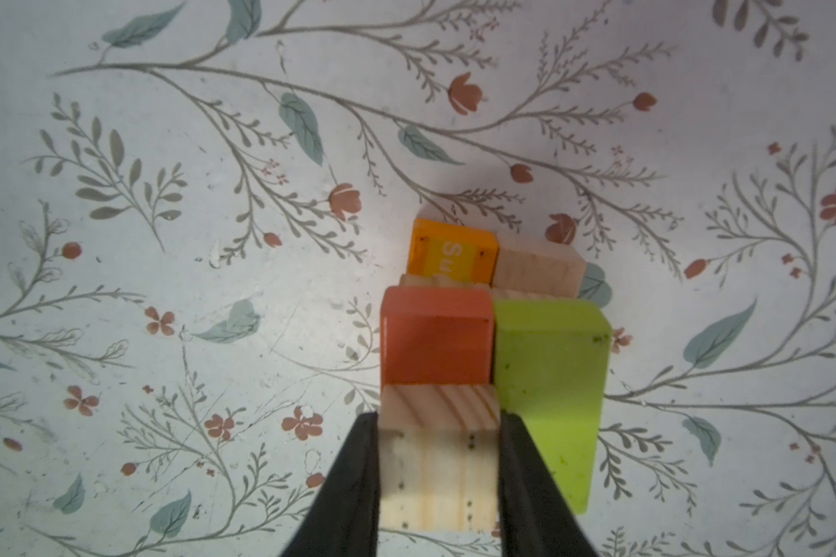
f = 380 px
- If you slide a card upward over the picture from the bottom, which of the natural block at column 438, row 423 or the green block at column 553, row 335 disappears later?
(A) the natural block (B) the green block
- B
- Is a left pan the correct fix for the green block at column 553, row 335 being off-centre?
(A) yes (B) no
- B
